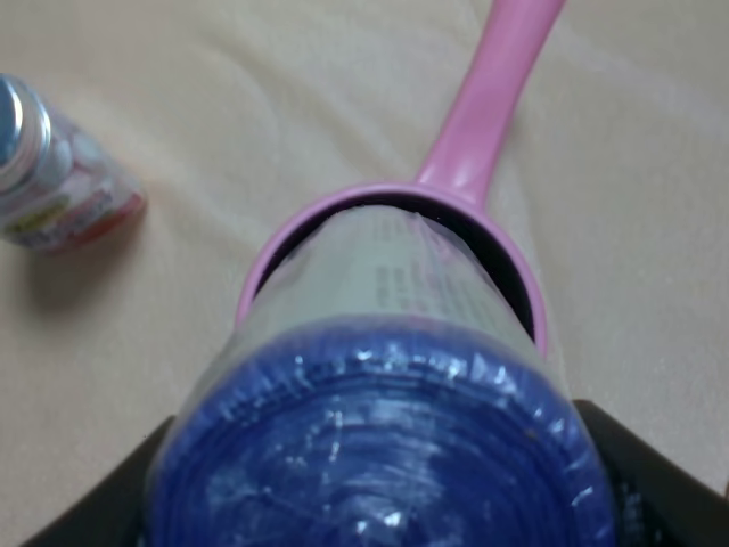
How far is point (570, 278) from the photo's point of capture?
0.246m

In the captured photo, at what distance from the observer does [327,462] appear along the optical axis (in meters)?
0.074

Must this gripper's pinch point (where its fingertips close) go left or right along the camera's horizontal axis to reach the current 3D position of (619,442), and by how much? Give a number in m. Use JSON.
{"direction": "right", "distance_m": 0.028}

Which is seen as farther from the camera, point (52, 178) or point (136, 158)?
point (136, 158)

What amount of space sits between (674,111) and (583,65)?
0.123ft

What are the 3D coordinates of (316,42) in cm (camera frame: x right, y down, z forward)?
(-1.6, -8.4, 24.6)

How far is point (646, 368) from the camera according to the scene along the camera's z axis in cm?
24.5

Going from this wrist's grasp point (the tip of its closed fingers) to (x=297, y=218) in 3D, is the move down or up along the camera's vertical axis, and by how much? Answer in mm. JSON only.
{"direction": "up", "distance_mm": 50}

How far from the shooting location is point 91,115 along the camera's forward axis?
23.8 centimetres

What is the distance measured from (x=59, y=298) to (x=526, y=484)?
197 millimetres

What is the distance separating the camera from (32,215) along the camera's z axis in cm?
18.9

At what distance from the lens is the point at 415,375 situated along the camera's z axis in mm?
74

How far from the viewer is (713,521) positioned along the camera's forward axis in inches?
2.74

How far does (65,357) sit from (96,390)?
1.5 cm

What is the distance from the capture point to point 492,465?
0.075 m

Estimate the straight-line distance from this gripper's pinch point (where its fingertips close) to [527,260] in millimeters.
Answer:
142

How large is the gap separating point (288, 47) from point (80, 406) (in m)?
0.142

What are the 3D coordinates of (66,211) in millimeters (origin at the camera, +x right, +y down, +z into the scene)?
(-84, -19, 197)

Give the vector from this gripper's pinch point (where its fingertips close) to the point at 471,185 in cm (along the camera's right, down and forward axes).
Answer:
(3.4, -6.3, 12.2)

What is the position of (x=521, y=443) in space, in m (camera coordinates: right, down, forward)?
(0.017, 0.018, 0.075)

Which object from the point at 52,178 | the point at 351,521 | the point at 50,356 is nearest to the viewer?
the point at 351,521

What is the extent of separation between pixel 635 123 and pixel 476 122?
60 mm

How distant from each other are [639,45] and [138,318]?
0.674 feet

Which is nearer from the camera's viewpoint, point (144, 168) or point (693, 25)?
point (144, 168)

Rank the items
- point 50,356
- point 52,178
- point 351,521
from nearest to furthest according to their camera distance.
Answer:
1. point 351,521
2. point 52,178
3. point 50,356

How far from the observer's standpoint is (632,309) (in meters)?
0.247

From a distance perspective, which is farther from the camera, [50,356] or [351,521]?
[50,356]
